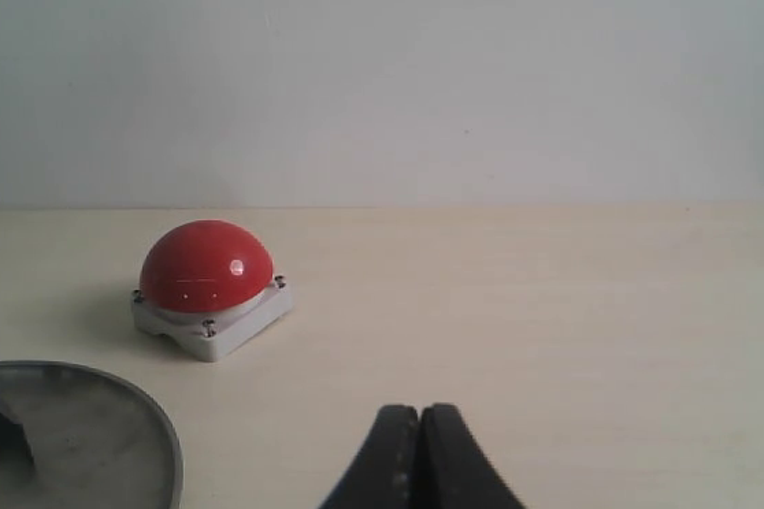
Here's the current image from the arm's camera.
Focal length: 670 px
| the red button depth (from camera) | 17.4 in |
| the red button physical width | 3.3 in |
